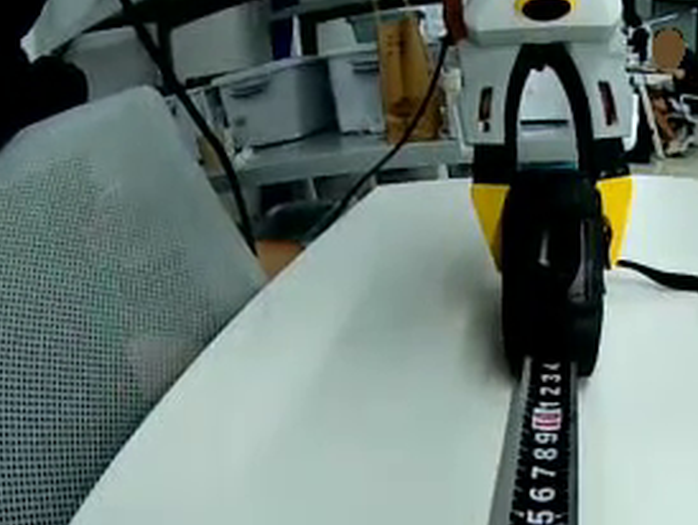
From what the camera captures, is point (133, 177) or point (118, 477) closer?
point (118, 477)

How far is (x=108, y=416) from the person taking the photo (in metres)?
0.28

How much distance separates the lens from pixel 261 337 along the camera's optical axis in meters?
0.33

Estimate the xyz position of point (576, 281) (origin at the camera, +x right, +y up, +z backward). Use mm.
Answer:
(91, -6, -204)

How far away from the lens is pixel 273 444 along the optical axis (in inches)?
8.88

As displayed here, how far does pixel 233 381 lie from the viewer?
286 mm

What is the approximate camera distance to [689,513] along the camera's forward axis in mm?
135

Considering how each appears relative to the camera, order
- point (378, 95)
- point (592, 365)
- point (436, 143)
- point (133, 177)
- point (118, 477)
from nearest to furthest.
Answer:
point (592, 365), point (118, 477), point (133, 177), point (436, 143), point (378, 95)

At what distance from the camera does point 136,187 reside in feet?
1.16

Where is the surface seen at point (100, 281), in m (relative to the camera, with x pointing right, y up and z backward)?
(-0.155, -0.002, -0.309)

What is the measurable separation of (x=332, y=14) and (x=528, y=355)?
2.72m

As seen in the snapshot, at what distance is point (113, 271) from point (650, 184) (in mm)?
503

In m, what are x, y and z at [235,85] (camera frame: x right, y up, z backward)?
(-0.354, 0.512, -1.491)

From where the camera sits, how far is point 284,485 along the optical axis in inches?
7.82

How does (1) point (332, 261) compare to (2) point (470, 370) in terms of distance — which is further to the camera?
(1) point (332, 261)

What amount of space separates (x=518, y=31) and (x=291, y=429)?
0.702ft

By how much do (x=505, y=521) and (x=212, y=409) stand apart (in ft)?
0.56

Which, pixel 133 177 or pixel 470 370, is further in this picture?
pixel 133 177

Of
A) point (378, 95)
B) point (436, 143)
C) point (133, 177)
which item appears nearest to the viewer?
point (133, 177)

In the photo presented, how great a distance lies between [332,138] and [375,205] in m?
0.91

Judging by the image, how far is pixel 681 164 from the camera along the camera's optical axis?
347.1 centimetres

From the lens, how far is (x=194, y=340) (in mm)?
359

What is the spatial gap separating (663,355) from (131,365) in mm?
297
